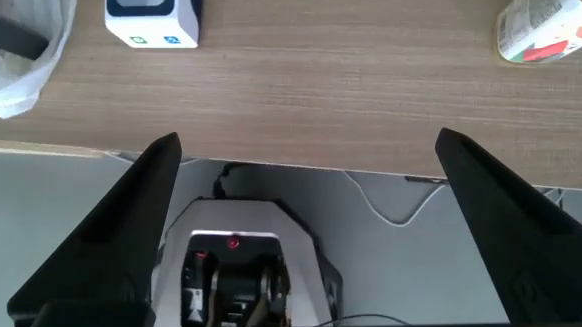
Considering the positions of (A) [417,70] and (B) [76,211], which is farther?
(B) [76,211]

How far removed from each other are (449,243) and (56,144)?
3.332 ft

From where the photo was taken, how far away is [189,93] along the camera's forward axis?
0.39 m

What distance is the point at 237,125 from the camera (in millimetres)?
380

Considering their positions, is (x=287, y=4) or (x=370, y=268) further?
(x=370, y=268)

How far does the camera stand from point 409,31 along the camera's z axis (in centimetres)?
35.3

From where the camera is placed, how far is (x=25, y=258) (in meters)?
1.24

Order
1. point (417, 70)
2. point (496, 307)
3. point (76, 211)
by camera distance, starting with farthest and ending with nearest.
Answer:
1. point (76, 211)
2. point (496, 307)
3. point (417, 70)

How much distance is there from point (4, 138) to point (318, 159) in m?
0.43

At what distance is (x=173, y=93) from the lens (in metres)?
0.39

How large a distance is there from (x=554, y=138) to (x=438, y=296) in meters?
0.81

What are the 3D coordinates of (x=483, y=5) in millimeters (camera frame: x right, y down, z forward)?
(199, -164, 341)

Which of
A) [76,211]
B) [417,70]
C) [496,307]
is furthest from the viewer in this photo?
[76,211]

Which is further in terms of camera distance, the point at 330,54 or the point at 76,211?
the point at 76,211

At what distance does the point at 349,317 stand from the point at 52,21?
1.04 metres

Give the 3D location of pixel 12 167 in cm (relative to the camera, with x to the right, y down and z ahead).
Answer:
(-112.7, 1.6, 127.6)

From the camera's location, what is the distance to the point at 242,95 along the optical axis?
38.0 centimetres

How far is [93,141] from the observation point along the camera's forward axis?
0.41m

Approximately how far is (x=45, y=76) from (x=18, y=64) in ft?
0.10

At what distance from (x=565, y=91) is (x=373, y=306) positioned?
868mm

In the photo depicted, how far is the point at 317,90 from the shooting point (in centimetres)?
36.6

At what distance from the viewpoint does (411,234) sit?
1022mm

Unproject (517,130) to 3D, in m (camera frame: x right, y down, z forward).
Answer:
(0.227, -0.033, 0.334)
